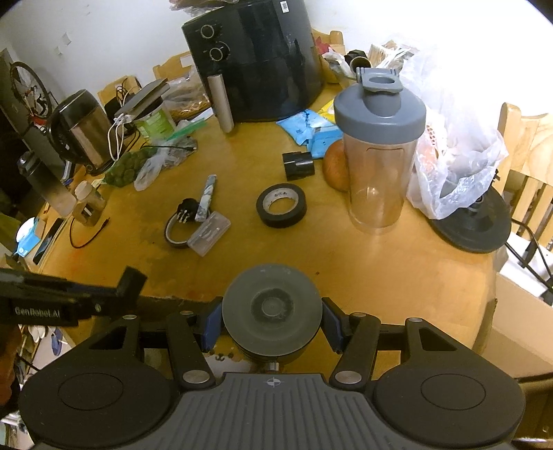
measured depth of pixel 444,93:
29 cm
the wooden table at 345,249 / the brown round fruit at 336,171 distance:
11 cm
distance between pixel 321,118 and pixel 114,142:
62 cm
